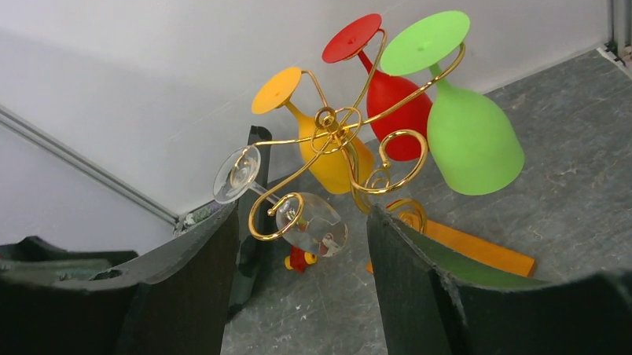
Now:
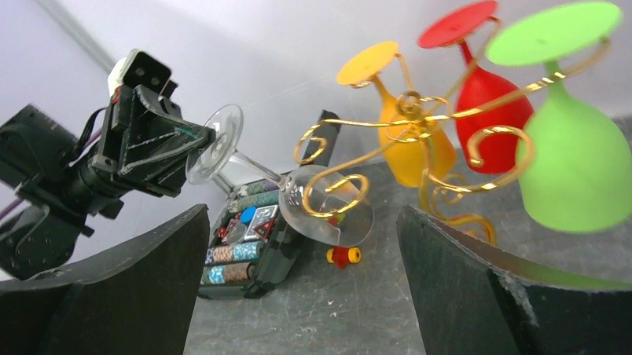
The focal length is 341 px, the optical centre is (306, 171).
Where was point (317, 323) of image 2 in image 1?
[290, 329]
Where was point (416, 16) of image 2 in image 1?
[319, 26]
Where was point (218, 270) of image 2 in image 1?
hidden
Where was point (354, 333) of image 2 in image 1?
[326, 329]
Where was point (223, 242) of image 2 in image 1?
hidden
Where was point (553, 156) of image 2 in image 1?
[452, 139]
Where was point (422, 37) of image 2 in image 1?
[325, 53]
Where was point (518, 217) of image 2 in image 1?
[442, 188]
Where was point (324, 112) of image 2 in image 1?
[253, 128]
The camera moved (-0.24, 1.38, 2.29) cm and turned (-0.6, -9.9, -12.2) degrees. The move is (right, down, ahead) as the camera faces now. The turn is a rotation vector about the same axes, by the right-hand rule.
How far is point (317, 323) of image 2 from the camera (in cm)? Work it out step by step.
Match in image 1: (290, 329)
Lens distortion: small
Corrected for the turn = (290, 329) rotated by (0.6, 9.9, 12.2) degrees = (316, 324)
Shift in x = 316 - 317 = -1 px, too small to triangulate
Depth by eye ≈ 58.2 cm
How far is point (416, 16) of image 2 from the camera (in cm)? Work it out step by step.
Match in image 1: (319, 26)
Lens distortion: small
Corrected for the turn = (319, 26) rotated by (0.6, 9.9, 12.2) degrees = (411, 30)
Shift in y = 30 - 16 = 14 px
Pixels from centre = 30 - 171 = -141 px
Depth = (focal length × move down - pixels from centre × move ahead) / shift = (341 × 1.38 - (-141) × 2.29) / 14 = (470.58 - (-322.89)) / 14 = 793.47 / 14 = 56.7 cm
